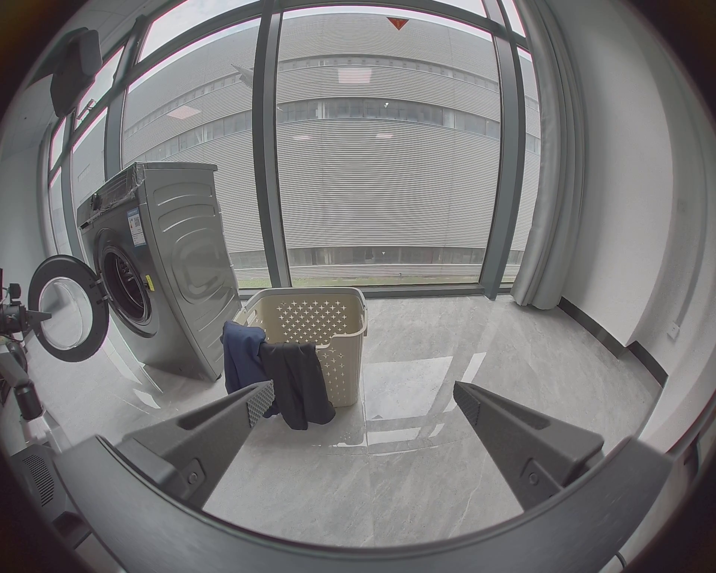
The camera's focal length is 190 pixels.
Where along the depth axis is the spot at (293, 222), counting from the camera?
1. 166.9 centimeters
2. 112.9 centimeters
2.
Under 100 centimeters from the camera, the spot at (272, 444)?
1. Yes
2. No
1.
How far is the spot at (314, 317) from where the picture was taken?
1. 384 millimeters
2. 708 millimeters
2.
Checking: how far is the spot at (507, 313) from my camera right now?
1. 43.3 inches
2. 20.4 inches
1.
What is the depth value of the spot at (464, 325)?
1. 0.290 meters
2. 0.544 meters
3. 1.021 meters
3.
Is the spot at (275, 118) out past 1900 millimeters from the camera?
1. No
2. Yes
1.
